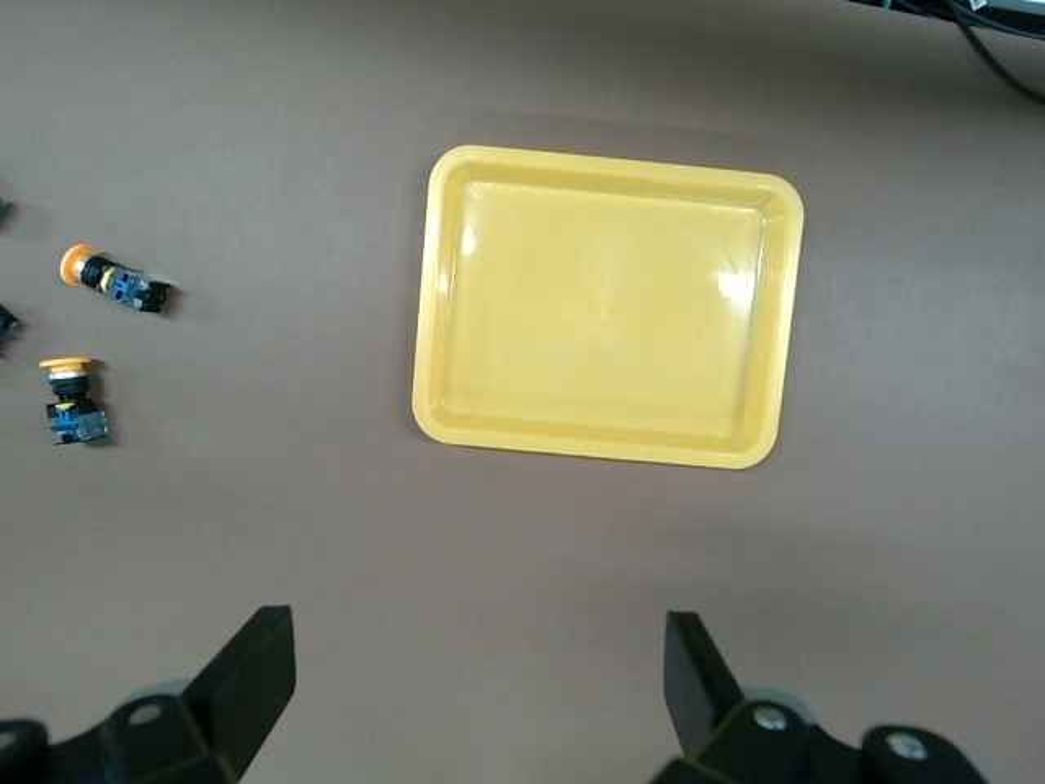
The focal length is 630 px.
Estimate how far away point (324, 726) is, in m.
0.624
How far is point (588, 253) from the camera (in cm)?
58.5
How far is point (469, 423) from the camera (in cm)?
58.7
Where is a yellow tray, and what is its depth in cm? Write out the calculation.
Position in the image: (609, 306)
Endpoints: (420, 291), (790, 325)
Apparent span = √((790 − 420)² + (325 − 291)²) = 372 px
Physical span ≈ 33.6 cm
Depth = focal length × physical span ÷ apparent span = 630 × 33.6 ÷ 372 = 56.9 cm
